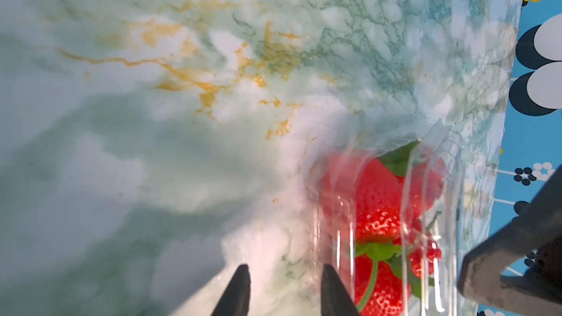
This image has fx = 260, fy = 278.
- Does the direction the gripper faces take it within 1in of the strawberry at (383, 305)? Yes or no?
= no
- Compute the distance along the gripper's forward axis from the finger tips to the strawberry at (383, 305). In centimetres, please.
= 1.3
